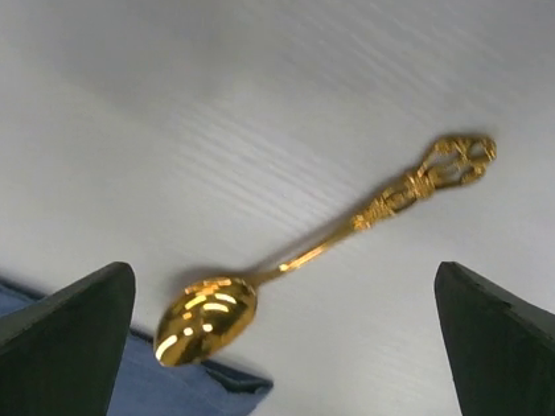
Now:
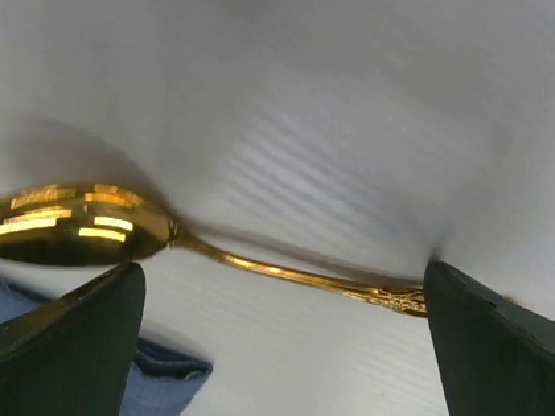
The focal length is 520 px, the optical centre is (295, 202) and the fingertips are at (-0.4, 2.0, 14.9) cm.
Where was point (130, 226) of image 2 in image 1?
[231, 299]
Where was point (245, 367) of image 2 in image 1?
[296, 380]
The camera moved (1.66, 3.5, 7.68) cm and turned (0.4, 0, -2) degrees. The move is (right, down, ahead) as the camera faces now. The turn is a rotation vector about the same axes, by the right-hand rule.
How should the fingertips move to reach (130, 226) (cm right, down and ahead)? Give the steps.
In image 1: (231, 299)
Lens distortion: small
Corrected for the turn = (231, 299) rotated by (-0.4, 0, 2) degrees = (228, 300)
Parallax in x = 228 - 130 = 98 px
Pixels from centre = 228 - 295 = -67 px
Depth = (focal length * move right - pixels from centre * move ahead) / parallax = (520 * 1.66 - (-67) * 7.68) / 98 = (863.2 - (-514.56)) / 98 = 1377.76 / 98 = 14.1 cm
Right of the camera = (x - centre x) * depth / focal length = (130 - 295) * 14.1 / 520 = -4.5 cm
Down from the camera = (y - centre y) * depth / focal length = (226 - 202) * 14.1 / 520 = 0.7 cm
From the fingertips = (right, down, depth) - fingertips = (-4.5, 0.7, 14.1) - (-0.4, 2.0, 14.9) = (-4.1, -1.3, -0.8) cm
Between the fingers? maybe
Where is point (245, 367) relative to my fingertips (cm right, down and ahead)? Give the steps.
In image 1: (296, 380)
Lens distortion: small
Corrected for the turn = (296, 380) rotated by (-0.4, 0, 2) degrees = (290, 384)
Parallax in x = 290 - 245 = 45 px
Pixels from centre = 290 - 295 = -5 px
Depth = (focal length * move right - pixels from centre * move ahead) / parallax = (520 * 1.66 - (-5) * 7.68) / 45 = (863.2 - (-38.4)) / 45 = 901.6 / 45 = 20.0 cm
Right of the camera = (x - centre x) * depth / focal length = (245 - 295) * 20.0 / 520 = -1.9 cm
Down from the camera = (y - centre y) * depth / focal length = (367 - 202) * 20.0 / 520 = 6.3 cm
From the fingertips = (right, down, depth) - fingertips = (-1.9, 6.3, 20.0) - (-0.4, 2.0, 14.9) = (-1.5, 4.3, 5.1) cm
Between the fingers? no
